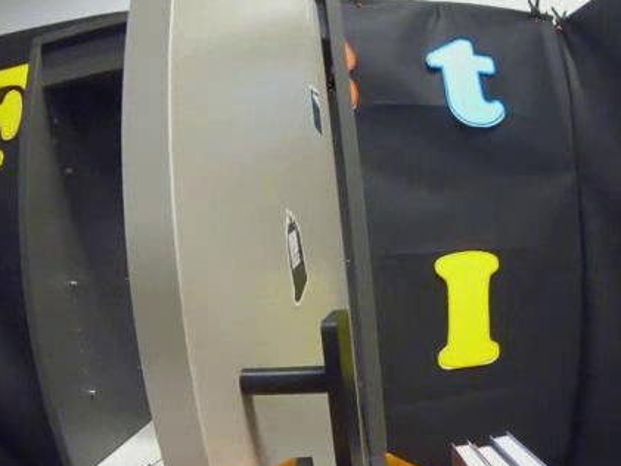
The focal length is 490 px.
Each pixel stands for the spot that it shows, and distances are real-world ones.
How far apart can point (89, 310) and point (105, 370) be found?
3.60 inches

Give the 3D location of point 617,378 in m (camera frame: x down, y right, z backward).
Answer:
(0.338, 0.633, -0.784)

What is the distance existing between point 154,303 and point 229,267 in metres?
0.036

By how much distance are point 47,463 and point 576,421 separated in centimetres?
118.3

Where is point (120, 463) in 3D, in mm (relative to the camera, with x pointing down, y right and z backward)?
(310, -231, -470)

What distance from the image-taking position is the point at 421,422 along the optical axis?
0.904 metres

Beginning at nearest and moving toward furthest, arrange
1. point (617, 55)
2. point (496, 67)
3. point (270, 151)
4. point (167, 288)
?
point (167, 288) < point (270, 151) < point (617, 55) < point (496, 67)

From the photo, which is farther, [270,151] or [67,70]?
[67,70]

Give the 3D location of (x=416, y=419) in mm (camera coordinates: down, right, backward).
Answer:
(445, 222, -905)

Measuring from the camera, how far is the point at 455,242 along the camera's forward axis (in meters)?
0.925

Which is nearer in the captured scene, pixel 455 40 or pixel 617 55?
pixel 617 55

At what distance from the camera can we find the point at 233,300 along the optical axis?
0.148 metres

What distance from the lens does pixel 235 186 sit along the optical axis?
0.527 ft

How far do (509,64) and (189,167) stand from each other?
3.426 feet

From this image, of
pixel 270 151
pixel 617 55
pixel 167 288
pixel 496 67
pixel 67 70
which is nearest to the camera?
pixel 167 288

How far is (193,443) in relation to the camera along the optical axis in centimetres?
11.2

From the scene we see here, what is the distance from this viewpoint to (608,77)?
31.44 inches

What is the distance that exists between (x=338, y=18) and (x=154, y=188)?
0.382 m

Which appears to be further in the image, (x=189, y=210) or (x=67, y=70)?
(x=67, y=70)

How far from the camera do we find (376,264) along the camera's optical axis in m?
0.927

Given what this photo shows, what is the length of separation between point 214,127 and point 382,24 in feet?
3.196

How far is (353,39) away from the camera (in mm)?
958

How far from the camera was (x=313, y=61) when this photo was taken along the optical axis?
1.183 ft
